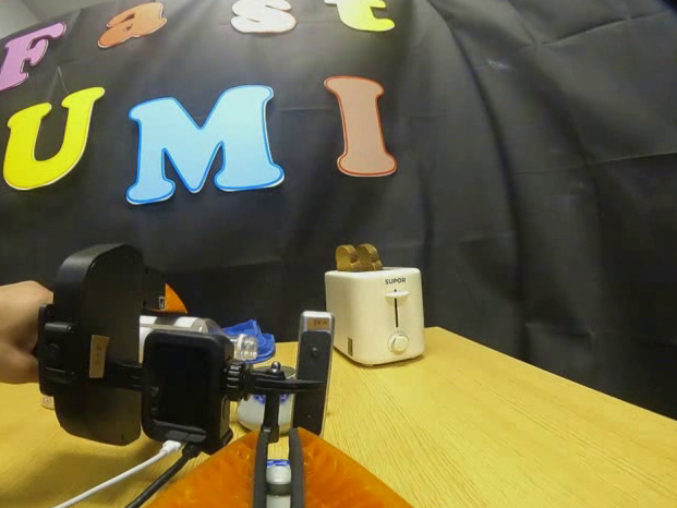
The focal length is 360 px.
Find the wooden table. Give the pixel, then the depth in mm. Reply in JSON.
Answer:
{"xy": [512, 448], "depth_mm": 230}

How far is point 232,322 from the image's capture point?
70.8 cm

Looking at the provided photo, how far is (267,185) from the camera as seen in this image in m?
0.721

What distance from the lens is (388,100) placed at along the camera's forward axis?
2.681 ft

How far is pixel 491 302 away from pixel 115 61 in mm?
1201

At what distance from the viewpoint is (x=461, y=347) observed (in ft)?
1.940

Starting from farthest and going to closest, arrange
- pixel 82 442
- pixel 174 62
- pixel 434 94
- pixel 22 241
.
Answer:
pixel 434 94
pixel 174 62
pixel 22 241
pixel 82 442

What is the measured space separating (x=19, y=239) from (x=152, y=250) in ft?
1.239

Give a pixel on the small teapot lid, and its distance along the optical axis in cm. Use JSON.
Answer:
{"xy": [278, 475], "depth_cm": 9.1}

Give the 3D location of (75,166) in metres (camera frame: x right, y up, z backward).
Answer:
(-0.589, 0.251, -0.616)

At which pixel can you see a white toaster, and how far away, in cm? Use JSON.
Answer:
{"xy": [376, 315], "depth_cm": 52.0}

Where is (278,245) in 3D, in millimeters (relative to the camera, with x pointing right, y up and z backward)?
(-125, 20, -725)

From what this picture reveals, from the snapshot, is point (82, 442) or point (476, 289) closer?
point (82, 442)

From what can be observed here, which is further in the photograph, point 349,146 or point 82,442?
point 349,146

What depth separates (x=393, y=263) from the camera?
31.03 inches

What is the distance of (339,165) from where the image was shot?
77.0cm

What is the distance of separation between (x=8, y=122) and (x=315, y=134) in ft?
2.855

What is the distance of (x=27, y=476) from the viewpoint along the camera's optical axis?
0.147 metres

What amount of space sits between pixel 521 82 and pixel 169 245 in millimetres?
939

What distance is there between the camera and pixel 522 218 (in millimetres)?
700
